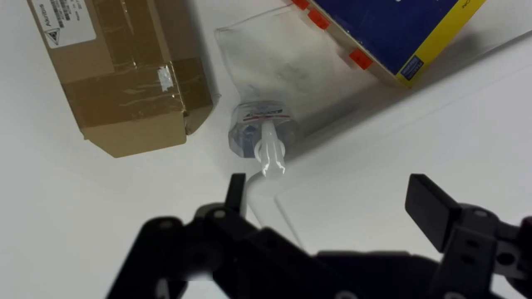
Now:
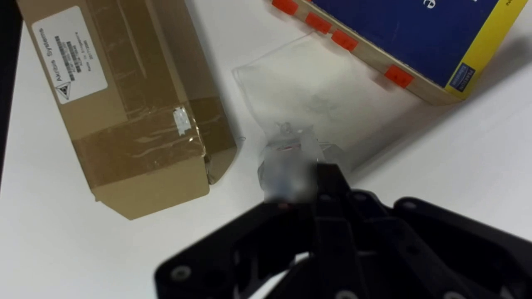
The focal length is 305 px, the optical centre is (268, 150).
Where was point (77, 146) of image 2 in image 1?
[66, 89]
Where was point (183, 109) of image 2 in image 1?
[166, 68]
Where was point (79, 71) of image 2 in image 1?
[68, 19]
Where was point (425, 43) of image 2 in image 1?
[387, 33]
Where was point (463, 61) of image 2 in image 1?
[415, 54]
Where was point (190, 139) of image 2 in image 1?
[172, 96]
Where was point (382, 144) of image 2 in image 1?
[338, 114]
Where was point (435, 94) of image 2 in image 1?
[388, 78]
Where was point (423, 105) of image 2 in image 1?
[379, 84]
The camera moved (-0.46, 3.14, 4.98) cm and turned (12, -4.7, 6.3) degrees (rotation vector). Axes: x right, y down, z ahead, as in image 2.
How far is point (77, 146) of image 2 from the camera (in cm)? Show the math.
In image 1: (66, 89)
Lens distortion: small
Without the rotation = (66, 89) rotated by (-12, 4.7, -6.3) degrees = (101, 175)
Parallax in y = 175 - 146 = 29 px
Pixels from centre = 175 - 150 = 25 px
Depth = (focal length · move down - pixels from centre · move ahead) / parallax = (305 · 3.14 - 25 · 4.98) / 29 = (957.7 - 124.5) / 29 = 833.2 / 29 = 28.7 cm
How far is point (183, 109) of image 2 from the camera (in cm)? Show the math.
In image 1: (166, 68)
Lens distortion: small
Without the rotation = (166, 68) rotated by (-12, 4.7, -6.3) degrees = (191, 144)
Parallax in y = 144 - 109 = 35 px
Pixels from centre = 144 - 150 = -6 px
Depth = (focal length · move down - pixels from centre · move ahead) / parallax = (305 · 3.14 - (-6) · 4.98) / 35 = (957.7 - (-29.88)) / 35 = 987.58 / 35 = 28.2 cm
